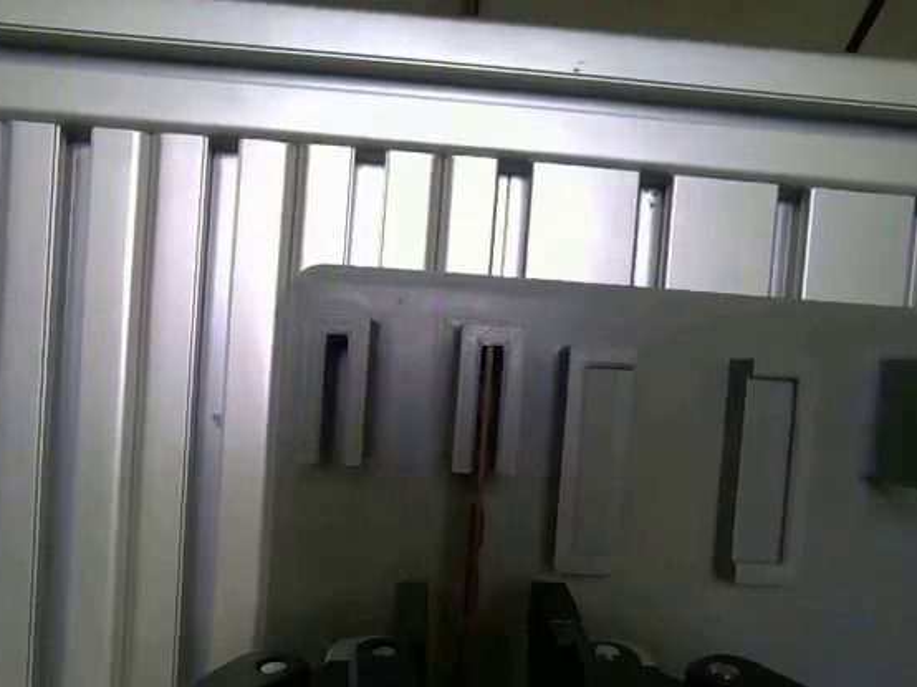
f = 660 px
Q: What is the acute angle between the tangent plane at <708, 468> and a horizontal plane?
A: 4 deg
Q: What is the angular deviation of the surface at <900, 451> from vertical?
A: 0 deg
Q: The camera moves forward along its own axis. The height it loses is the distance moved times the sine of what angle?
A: 85 deg
